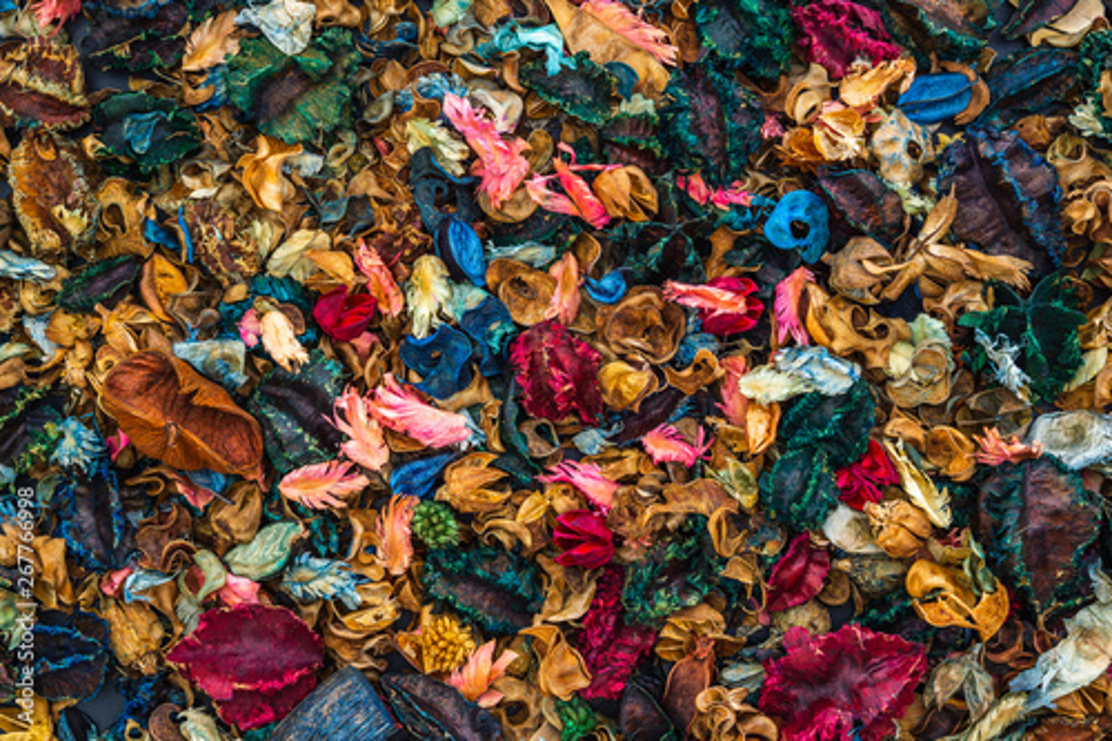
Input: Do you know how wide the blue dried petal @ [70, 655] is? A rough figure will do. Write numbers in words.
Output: Three centimetres
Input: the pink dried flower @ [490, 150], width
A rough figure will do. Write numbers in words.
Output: Two centimetres
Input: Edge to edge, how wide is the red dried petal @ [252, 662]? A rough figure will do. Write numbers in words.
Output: Four centimetres
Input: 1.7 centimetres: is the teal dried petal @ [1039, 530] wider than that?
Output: Yep
